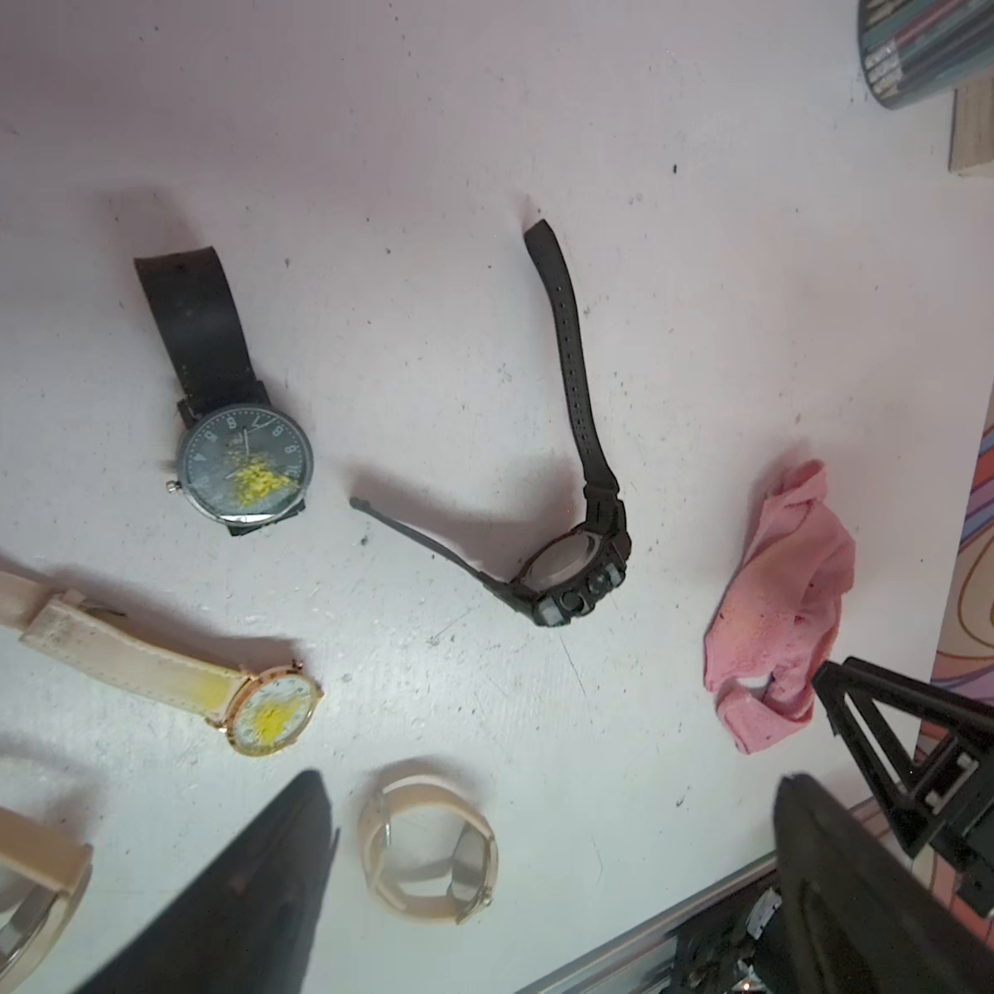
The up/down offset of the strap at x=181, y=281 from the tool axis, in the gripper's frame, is 2.7 inches up.
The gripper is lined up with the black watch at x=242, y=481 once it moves 4.0 inches left and 0.3 inches up.
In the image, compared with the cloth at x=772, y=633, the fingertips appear lower.
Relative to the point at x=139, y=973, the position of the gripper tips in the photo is higher.
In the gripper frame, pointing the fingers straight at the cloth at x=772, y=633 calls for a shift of 5.8 inches right and 6.0 inches down.
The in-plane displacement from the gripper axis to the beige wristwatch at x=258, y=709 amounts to 4.0 inches left and 2.6 inches down.
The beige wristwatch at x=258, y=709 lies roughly 5.7 inches from the fingertips.
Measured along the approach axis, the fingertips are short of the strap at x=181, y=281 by 3.8 inches.
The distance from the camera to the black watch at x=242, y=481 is 7.2 inches.
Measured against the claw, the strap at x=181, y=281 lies left.
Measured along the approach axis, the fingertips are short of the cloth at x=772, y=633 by 8.7 inches.
